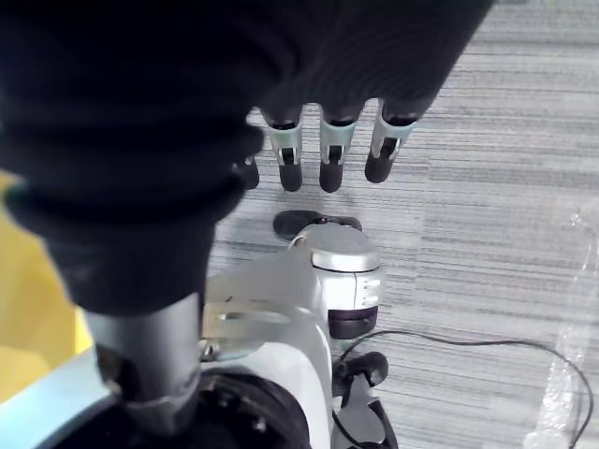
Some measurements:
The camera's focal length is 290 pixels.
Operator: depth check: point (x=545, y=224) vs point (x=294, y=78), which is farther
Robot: point (x=545, y=224)
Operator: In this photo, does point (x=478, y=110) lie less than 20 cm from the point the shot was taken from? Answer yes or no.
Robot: no
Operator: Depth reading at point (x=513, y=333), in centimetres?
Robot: 58.3 cm
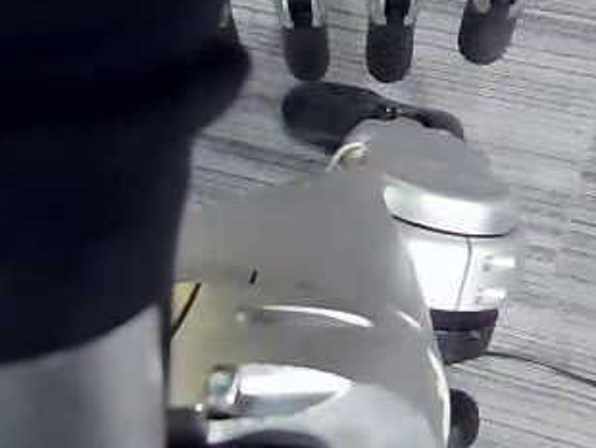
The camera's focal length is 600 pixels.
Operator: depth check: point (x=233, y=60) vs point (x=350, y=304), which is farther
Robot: point (x=350, y=304)
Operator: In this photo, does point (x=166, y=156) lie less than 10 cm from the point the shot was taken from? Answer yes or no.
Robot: yes
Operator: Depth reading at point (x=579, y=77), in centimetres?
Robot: 57.6 cm
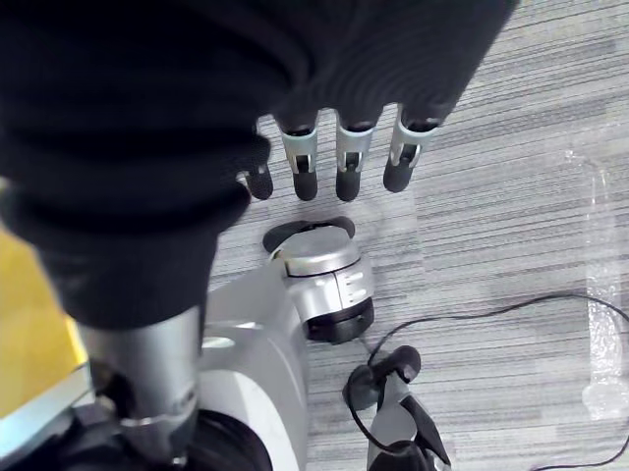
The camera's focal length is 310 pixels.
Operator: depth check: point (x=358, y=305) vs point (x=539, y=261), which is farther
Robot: point (x=539, y=261)
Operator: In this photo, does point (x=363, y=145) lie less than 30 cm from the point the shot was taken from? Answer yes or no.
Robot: yes
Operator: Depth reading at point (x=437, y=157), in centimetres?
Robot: 56.7 cm
